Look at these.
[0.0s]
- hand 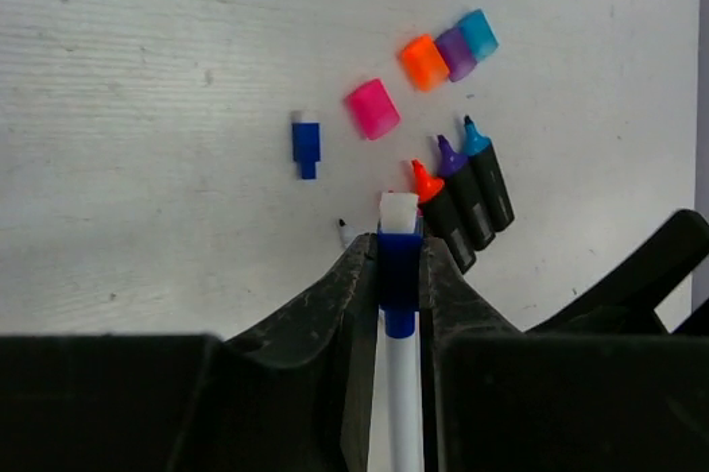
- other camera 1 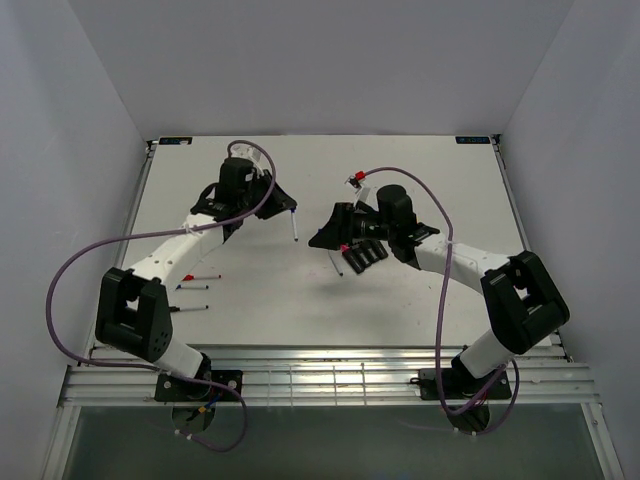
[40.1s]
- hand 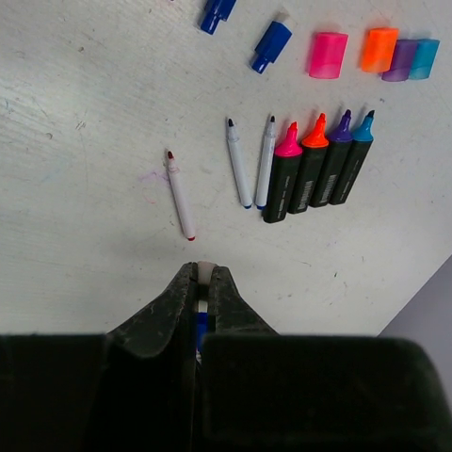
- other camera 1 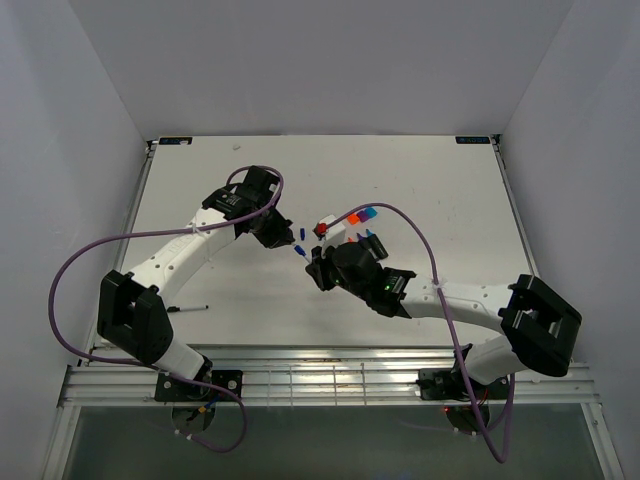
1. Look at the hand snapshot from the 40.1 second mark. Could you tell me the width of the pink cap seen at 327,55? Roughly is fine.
The true width of the pink cap seen at 327,55 is 3cm.
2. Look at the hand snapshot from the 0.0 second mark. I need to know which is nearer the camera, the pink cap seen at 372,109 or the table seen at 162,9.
Of the pink cap seen at 372,109 and the table seen at 162,9, the shallower in depth is the table.
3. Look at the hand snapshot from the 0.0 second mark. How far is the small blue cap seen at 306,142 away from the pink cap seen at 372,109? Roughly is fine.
In the real scene, the small blue cap seen at 306,142 and the pink cap seen at 372,109 are separated by 5cm, point to point.
